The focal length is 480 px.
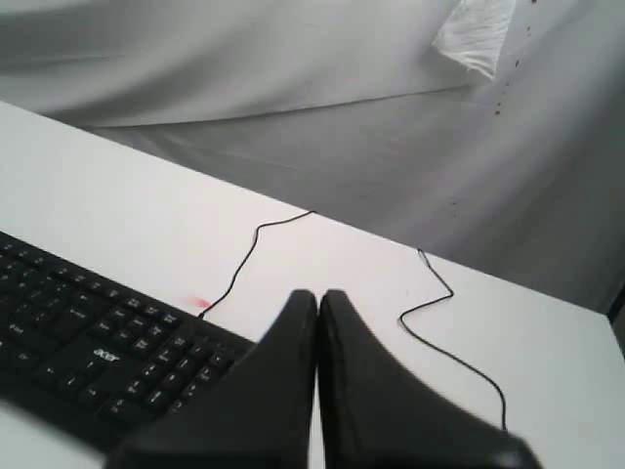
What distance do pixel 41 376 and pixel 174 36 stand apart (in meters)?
1.04

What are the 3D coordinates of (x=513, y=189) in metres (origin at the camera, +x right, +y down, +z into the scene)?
(0.509, -0.065, 1.225)

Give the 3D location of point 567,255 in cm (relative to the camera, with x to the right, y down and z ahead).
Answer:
(66.6, 10.6, 126.3)

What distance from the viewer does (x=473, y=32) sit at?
42.90 inches

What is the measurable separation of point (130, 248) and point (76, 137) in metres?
0.34

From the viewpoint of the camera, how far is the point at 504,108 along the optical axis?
115.7cm

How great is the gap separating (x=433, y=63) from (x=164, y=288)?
88.1 cm

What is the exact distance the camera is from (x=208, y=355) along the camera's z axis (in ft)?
1.35

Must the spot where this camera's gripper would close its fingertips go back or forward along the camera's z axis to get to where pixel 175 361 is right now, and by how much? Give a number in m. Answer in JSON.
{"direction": "forward", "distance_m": 0.278}

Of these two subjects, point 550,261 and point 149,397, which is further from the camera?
point 550,261

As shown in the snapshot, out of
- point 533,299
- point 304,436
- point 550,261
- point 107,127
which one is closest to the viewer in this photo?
point 304,436

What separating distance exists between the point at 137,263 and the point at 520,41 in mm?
976

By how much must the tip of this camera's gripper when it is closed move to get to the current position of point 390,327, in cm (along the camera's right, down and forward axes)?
(8.7, 9.5, 42.6)

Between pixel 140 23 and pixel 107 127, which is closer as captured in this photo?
pixel 140 23

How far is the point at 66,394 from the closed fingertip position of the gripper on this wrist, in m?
0.31

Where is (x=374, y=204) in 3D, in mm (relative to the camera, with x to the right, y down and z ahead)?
(171, -27, 1314)

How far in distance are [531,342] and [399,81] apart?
0.76 meters

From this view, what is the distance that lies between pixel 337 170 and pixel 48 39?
0.84m

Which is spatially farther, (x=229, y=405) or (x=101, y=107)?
(x=101, y=107)

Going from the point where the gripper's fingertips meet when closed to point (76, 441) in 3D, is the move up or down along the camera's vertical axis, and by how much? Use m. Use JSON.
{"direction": "down", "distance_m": 0.126}

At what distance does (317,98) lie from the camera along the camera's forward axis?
1227 millimetres

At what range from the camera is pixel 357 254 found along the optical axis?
0.68 metres

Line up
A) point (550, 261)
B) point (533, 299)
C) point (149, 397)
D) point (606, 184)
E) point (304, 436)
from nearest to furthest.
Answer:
point (304, 436) < point (149, 397) < point (533, 299) < point (606, 184) < point (550, 261)

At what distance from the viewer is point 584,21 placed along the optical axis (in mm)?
1061

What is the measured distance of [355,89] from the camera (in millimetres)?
1200

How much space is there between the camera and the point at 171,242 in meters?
0.59

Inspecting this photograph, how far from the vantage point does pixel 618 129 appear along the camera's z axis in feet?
3.69
